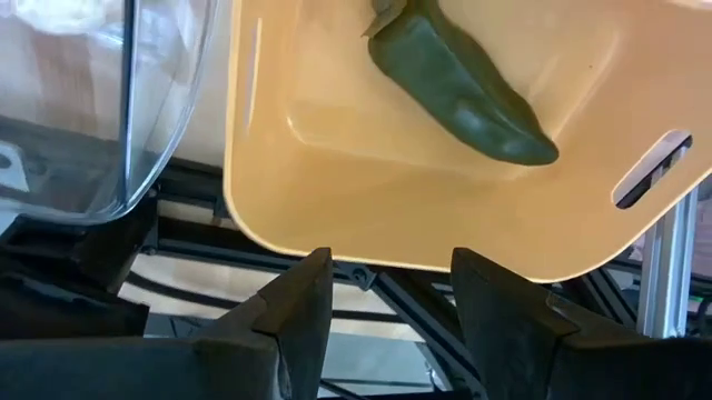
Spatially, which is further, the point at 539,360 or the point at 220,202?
the point at 220,202

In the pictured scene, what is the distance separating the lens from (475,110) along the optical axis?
7.06 inches

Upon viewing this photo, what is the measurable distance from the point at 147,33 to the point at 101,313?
0.410ft

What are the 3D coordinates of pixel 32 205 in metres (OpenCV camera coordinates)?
(-0.151, 0.001, 0.165)

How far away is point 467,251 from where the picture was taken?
104mm

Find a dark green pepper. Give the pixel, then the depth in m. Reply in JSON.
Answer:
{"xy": [462, 91], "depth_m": 0.172}

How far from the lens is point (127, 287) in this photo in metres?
0.288

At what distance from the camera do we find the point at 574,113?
0.218 m

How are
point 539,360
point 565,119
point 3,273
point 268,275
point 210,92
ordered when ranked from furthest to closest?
point 268,275 → point 565,119 → point 210,92 → point 3,273 → point 539,360

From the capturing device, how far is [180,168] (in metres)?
0.221

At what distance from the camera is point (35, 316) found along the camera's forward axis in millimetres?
130

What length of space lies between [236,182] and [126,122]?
5.1 cm

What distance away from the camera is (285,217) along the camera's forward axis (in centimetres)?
17.8

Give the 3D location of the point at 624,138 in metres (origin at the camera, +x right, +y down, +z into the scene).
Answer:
(0.143, -0.035, 0.193)

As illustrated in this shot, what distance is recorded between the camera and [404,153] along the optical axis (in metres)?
0.228

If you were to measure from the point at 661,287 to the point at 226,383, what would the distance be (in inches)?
12.00

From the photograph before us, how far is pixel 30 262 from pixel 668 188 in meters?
0.298

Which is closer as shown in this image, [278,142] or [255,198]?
[255,198]
